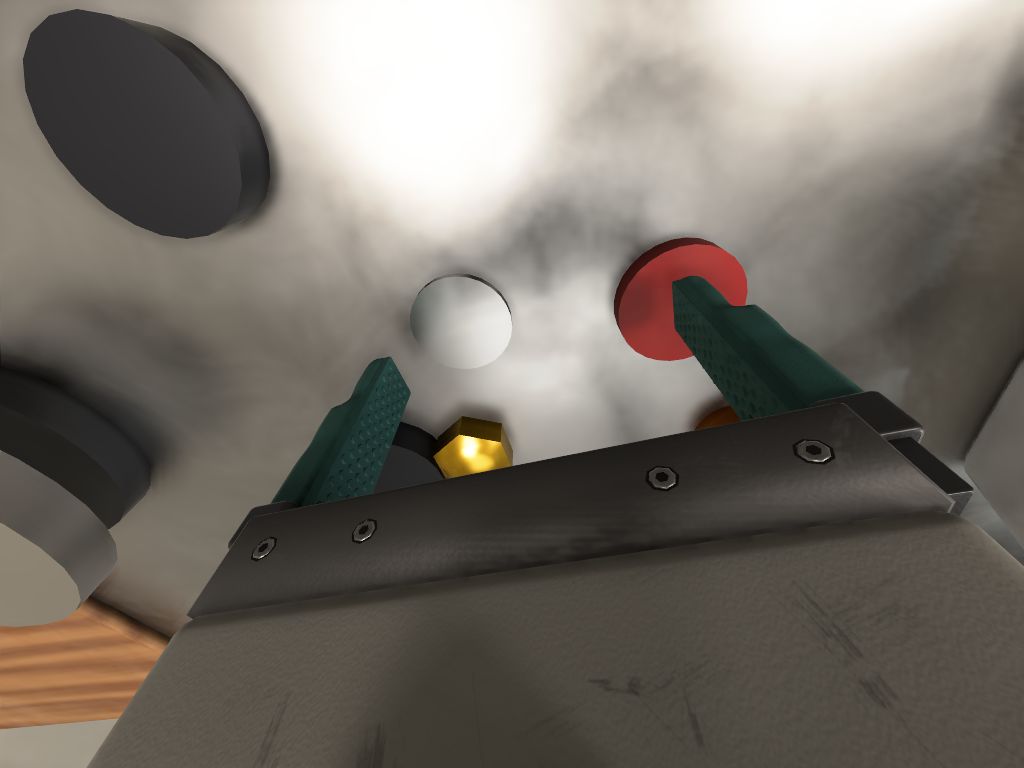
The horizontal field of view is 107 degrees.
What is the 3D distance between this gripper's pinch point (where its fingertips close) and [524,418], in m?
0.067

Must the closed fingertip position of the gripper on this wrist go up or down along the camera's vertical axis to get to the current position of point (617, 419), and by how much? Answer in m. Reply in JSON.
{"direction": "down", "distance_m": 0.036}

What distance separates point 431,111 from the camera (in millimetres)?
130

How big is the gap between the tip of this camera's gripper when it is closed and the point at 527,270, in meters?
0.033

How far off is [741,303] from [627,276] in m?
0.049

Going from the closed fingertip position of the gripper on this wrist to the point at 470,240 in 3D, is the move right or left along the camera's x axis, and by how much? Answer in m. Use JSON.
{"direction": "left", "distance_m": 0.023}

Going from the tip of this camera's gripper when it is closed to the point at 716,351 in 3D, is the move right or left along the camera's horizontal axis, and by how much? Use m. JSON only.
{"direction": "right", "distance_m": 0.052}

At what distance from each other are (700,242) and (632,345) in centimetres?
4.8

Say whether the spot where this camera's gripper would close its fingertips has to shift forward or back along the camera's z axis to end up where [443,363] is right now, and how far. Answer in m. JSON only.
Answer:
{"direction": "forward", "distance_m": 0.032}

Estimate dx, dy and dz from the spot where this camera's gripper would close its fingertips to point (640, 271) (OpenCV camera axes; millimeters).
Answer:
(44, -28, -1)

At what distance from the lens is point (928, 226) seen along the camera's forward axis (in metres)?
0.149

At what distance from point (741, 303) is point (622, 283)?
0.163 feet

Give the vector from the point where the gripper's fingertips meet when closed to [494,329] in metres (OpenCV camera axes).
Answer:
(-0.014, -0.008, 0.021)

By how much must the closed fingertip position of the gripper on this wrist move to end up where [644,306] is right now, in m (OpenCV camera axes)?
(0.049, -0.016, 0.007)

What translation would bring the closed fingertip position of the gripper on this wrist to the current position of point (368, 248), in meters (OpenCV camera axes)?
(-0.066, -0.039, 0.005)

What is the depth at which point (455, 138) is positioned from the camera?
0.440 feet

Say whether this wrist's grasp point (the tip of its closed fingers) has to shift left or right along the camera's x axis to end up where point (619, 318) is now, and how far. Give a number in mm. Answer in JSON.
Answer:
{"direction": "right", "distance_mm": 39}

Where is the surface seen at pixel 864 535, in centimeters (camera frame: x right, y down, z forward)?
(4.0, 1.7, 4.3)

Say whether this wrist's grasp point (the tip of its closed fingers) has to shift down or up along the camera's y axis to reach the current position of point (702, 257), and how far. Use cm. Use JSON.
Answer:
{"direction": "up", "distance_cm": 3.2}

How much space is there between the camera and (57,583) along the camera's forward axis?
7.27 inches
